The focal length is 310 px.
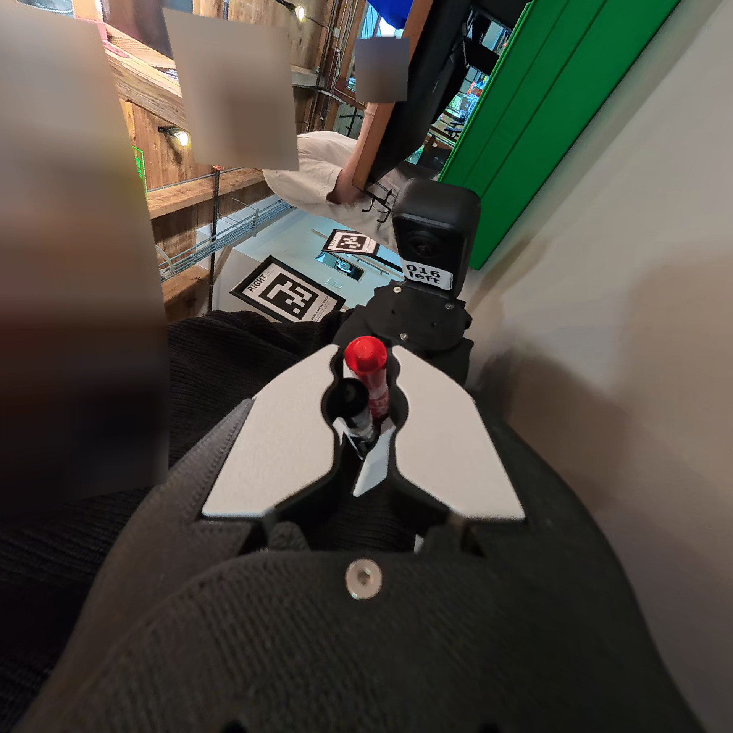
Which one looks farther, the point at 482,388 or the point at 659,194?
the point at 482,388

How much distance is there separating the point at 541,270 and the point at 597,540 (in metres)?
0.238

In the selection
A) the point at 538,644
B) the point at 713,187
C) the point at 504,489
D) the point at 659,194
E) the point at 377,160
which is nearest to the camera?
the point at 538,644

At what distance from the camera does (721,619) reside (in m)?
0.075

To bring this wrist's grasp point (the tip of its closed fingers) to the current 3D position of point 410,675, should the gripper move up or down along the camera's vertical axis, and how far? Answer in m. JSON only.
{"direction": "down", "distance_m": 0.048}

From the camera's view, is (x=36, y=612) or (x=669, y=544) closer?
(x=669, y=544)

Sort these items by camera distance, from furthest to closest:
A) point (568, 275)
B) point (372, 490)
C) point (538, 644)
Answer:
point (372, 490) > point (568, 275) > point (538, 644)

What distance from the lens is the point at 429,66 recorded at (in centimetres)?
58.8

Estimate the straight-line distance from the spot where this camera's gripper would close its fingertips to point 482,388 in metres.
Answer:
0.143

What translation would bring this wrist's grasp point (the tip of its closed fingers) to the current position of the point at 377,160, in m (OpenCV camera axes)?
(0.026, -0.465, 0.557)

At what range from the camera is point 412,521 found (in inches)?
2.94

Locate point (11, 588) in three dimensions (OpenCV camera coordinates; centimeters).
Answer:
(-21.6, 13.5, 18.7)

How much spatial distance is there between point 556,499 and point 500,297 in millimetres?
269

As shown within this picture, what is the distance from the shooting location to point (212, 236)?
3789 millimetres

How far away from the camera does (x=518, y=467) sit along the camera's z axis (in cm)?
7.5

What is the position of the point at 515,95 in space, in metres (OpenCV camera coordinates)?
(0.141, -0.256, 0.290)

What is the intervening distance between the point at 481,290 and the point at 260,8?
5166mm

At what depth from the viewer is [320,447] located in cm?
8.0

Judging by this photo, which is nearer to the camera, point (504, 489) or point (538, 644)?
point (538, 644)

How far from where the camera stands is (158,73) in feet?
5.803

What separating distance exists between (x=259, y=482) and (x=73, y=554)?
237 mm

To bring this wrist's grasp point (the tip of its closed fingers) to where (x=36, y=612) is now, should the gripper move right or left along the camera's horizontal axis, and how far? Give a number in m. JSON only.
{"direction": "left", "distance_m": 0.196}

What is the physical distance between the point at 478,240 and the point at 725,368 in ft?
1.080

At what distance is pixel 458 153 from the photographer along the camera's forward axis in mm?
327

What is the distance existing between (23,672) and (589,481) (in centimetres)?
30.7

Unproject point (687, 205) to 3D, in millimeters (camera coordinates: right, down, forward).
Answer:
(149, -75, 143)

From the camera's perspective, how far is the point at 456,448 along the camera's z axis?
0.080m
